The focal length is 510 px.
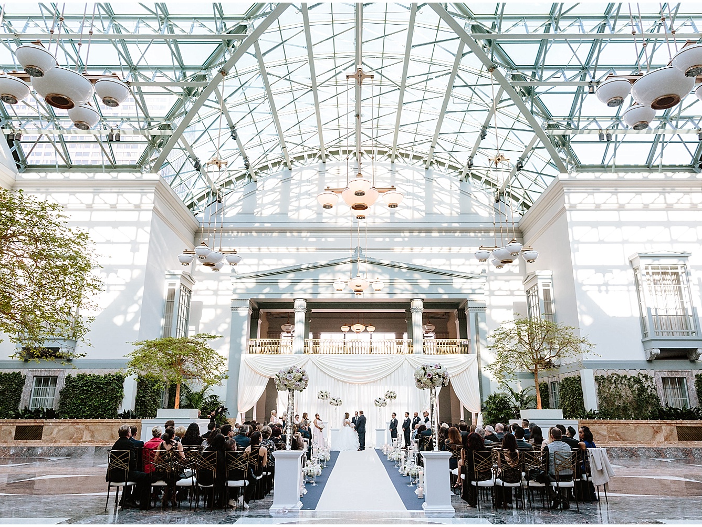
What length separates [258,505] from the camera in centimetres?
756

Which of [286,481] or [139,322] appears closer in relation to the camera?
[286,481]

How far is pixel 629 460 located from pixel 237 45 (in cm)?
1695

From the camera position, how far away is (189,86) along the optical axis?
51.0 ft

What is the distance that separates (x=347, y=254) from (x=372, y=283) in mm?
4670

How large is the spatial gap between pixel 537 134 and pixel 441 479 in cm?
1412

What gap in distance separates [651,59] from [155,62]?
14707 millimetres

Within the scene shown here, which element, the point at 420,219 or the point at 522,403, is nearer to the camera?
the point at 522,403

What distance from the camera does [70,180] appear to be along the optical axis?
19471 millimetres

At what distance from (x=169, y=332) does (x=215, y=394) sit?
310 cm

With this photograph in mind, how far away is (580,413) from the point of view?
16.2 m

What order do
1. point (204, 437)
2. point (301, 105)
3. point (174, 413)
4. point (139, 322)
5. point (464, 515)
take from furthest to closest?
point (301, 105) > point (139, 322) > point (174, 413) > point (204, 437) > point (464, 515)

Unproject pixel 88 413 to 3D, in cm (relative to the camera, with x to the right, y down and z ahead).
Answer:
(-845, 483, 1655)

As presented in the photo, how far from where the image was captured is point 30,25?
572 inches

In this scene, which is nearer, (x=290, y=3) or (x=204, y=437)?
(x=204, y=437)

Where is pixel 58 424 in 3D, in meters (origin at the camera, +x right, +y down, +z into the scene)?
(-8.78, 4.84, 15.45)

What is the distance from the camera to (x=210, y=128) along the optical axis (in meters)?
20.9

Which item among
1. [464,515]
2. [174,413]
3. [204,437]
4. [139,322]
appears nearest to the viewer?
[464,515]

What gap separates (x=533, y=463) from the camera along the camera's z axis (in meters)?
7.27

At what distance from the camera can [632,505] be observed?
283 inches

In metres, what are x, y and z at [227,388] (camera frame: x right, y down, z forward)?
(-4.78, 4.81, 19.81)

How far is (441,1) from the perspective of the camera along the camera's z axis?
13.9 meters

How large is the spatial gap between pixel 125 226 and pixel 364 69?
434 inches
